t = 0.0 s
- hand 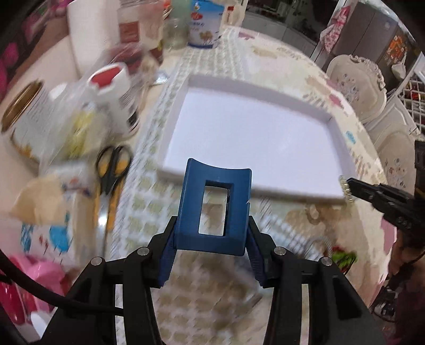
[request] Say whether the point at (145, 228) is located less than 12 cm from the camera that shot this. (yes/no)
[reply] no
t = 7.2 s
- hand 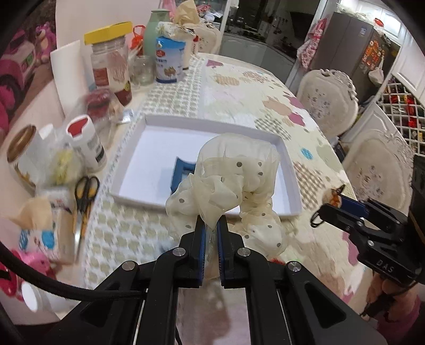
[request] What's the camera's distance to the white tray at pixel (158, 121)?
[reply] Depth: 35.1 cm.
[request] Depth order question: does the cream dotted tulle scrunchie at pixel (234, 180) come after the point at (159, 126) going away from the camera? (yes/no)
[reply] no
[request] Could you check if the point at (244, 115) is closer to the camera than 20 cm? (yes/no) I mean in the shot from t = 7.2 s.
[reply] no
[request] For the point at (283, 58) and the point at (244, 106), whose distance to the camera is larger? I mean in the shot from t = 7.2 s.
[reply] It's the point at (283, 58).
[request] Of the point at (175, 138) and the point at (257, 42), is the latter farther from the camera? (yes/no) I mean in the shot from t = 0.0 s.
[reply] yes
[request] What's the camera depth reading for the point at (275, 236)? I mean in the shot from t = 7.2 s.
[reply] That's 12.9 cm.
